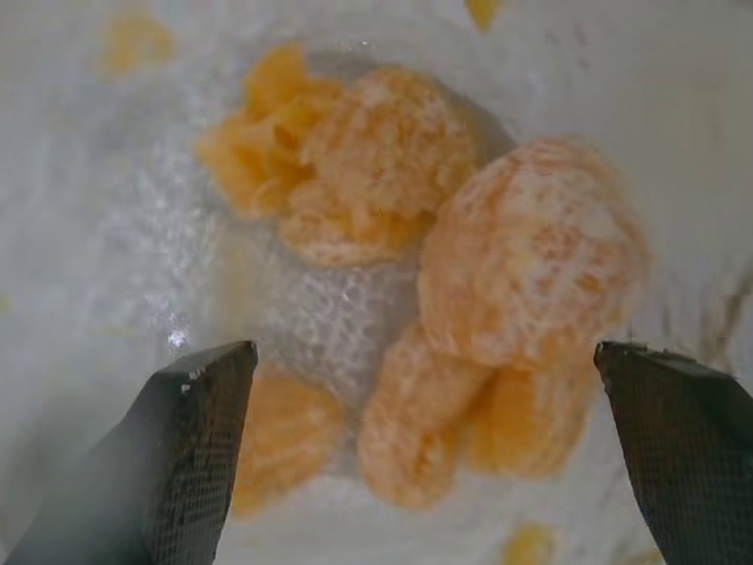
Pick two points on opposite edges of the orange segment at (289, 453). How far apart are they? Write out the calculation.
Physical span ≈ 3.4 cm
Edge pixels: (282, 498), (302, 383)
Span in pixels = √((302 − 282)² + (498 − 383)²) = 117 px
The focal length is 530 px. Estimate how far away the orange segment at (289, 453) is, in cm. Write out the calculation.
Distance = focal length × physical span / span in pixels = 530 × 3.4 / 117 = 15.4 cm
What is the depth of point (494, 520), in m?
0.16
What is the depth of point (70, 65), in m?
0.14
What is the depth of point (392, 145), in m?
0.14
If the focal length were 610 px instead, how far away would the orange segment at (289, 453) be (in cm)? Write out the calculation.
Distance = focal length × physical span / span in pixels = 610 × 3.4 / 117 = 17.7 cm
